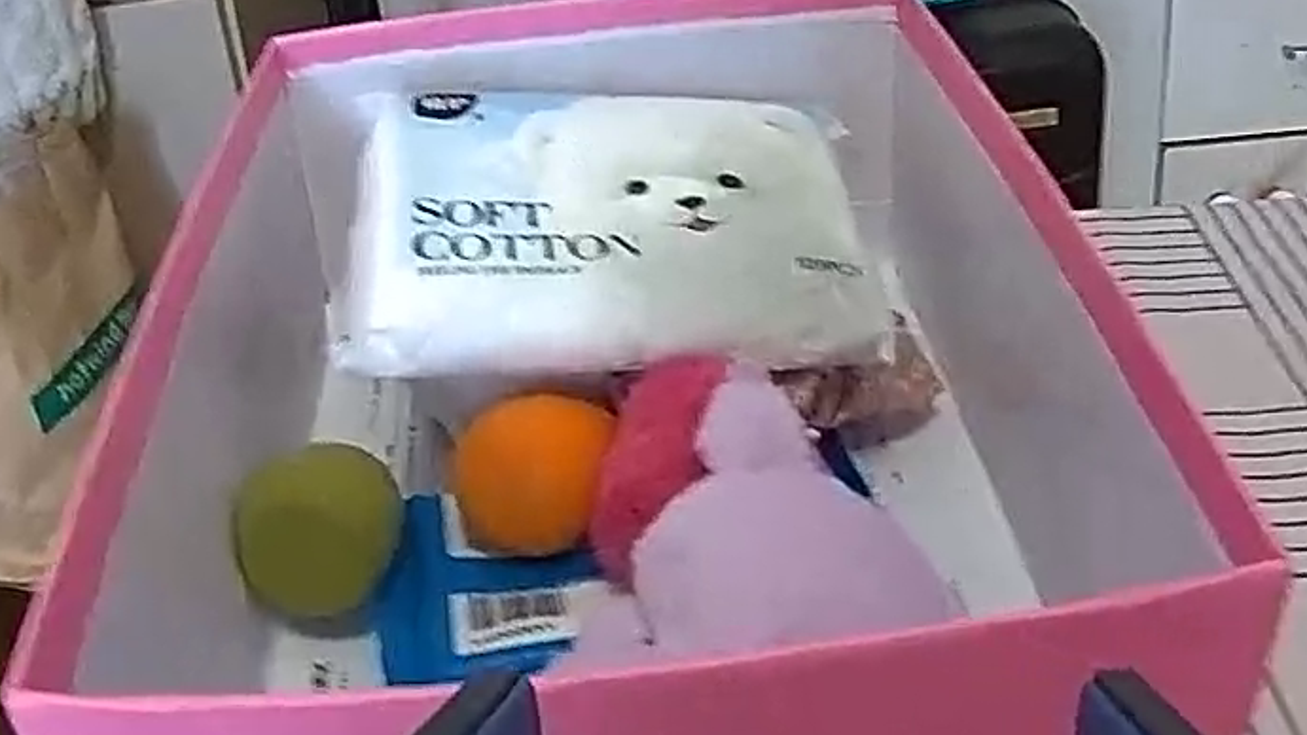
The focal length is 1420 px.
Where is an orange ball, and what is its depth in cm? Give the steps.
Pixel: (527, 461)
Edges: (500, 553), (550, 392)
Apparent size = √((550 - 500)² + (553 - 392)²) = 169 px
Real size ≈ 4.1 cm
Depth = focal length · real size / apparent size = 1420 · 4.1 / 169 = 34.4 cm
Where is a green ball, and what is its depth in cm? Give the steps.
Pixel: (317, 521)
Edges: (318, 444), (318, 620)
Apparent size = 620 - 444 = 176 px
Real size ≈ 4.4 cm
Depth = focal length · real size / apparent size = 1420 · 4.4 / 176 = 35.5 cm
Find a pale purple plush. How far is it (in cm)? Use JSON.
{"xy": [769, 546], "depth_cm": 29.1}
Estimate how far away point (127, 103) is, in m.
1.24
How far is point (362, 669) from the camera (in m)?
0.34
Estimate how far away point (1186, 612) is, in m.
0.20
